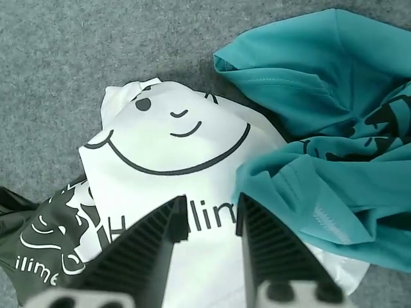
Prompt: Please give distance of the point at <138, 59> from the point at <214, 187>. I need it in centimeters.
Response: 18.7

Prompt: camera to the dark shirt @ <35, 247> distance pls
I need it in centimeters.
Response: 27.3

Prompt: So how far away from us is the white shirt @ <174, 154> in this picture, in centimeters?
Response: 17.5

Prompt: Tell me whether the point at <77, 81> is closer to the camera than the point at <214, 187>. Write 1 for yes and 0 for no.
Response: 0

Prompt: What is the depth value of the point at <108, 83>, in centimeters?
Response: 30.5

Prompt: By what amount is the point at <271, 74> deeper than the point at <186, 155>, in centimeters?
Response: 6.4

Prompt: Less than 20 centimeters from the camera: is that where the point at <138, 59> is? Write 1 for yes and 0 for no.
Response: 0

